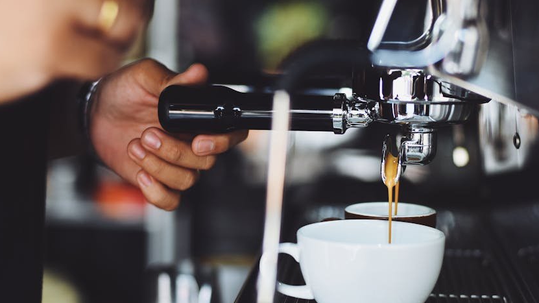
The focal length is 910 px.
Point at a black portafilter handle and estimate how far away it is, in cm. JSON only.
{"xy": [238, 110], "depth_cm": 64.7}
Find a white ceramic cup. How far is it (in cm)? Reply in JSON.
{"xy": [367, 269], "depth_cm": 55.6}
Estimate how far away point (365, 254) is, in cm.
55.4
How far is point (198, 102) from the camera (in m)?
0.64
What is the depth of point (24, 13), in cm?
44.1
